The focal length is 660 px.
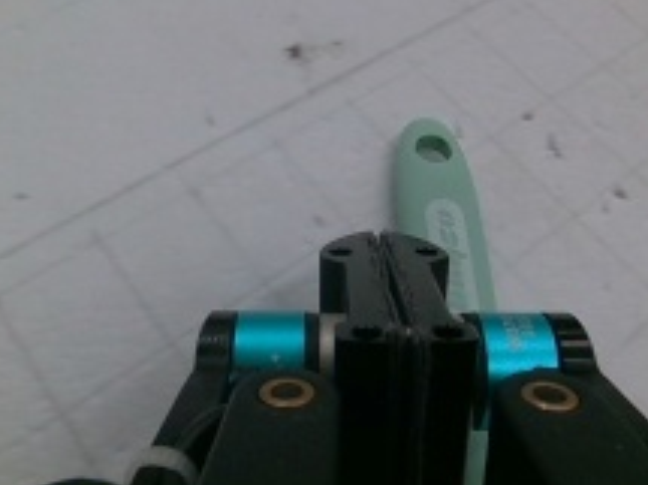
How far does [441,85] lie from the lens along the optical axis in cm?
14.8

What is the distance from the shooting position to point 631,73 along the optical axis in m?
0.157

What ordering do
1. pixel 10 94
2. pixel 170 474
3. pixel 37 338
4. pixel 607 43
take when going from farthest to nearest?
pixel 607 43 → pixel 10 94 → pixel 37 338 → pixel 170 474

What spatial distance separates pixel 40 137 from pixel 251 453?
0.093 m

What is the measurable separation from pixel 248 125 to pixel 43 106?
0.042 m

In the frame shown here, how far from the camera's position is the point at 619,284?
0.415ft

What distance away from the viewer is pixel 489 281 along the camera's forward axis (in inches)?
4.03

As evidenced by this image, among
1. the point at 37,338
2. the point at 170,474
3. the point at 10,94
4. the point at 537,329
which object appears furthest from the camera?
the point at 10,94

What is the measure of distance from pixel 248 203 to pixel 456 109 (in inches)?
2.05

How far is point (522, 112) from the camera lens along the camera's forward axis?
147mm

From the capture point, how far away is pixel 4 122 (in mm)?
129

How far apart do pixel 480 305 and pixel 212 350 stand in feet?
0.137

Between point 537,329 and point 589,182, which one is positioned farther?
point 589,182

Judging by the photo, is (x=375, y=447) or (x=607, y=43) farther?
(x=607, y=43)

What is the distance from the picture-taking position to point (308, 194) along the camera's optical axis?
5.07 inches

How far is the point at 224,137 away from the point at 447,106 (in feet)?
0.162

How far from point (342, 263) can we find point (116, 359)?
0.044 meters

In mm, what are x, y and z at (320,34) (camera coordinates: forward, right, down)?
(152, -1, -48)

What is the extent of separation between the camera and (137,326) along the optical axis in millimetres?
111

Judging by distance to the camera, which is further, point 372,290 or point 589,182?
point 589,182

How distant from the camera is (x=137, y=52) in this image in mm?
143

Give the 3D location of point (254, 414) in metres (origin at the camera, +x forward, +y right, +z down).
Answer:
(0.066, -0.007, 0.017)

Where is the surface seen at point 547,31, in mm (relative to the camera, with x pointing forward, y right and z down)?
(161, 54, -51)
